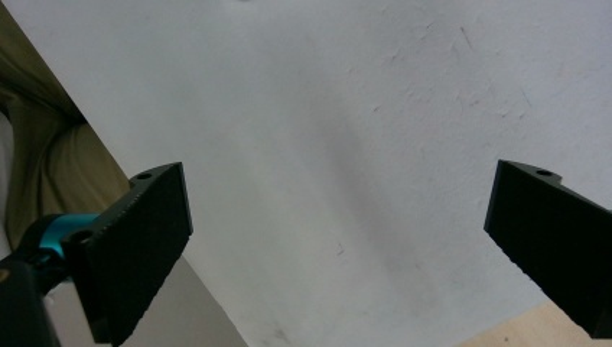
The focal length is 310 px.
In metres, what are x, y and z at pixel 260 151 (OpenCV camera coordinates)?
(-0.030, -0.015, 0.211)

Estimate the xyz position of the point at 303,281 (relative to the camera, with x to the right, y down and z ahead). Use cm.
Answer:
(-0.1, 7.7, 22.3)

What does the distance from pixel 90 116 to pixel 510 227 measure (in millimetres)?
249

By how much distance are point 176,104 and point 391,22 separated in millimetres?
148

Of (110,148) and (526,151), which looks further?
(110,148)

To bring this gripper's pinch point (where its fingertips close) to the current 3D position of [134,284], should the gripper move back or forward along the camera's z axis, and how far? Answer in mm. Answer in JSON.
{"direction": "back", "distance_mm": 42}

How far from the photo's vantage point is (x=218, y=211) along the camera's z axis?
0.721 ft

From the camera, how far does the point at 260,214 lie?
0.22 metres

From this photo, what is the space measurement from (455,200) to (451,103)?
0.06 m

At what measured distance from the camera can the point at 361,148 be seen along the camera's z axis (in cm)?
20.5

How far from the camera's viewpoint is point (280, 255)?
22.1 cm

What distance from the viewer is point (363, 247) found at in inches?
8.49

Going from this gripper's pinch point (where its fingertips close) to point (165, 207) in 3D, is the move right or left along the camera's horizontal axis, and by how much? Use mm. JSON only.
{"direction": "left", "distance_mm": 47}

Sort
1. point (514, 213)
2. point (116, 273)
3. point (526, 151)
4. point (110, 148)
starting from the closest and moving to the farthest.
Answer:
point (116, 273), point (514, 213), point (526, 151), point (110, 148)

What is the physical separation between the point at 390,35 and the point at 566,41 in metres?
0.10

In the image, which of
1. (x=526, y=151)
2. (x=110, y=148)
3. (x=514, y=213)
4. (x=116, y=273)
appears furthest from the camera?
(x=110, y=148)

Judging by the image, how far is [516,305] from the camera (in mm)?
214

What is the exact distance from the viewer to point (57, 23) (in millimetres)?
207

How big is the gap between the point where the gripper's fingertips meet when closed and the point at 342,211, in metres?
0.10

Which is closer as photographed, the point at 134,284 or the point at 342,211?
the point at 134,284

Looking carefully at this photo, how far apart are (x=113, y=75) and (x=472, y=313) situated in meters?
0.29

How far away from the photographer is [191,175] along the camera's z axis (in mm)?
217

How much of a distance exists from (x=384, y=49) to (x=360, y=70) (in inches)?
0.75

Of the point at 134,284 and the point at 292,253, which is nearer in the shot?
the point at 134,284

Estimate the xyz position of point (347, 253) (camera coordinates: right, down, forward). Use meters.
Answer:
(0.029, 0.056, 0.217)

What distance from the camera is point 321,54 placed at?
0.20 metres

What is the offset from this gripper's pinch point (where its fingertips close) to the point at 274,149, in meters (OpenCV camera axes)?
(-0.029, -0.022, 0.097)
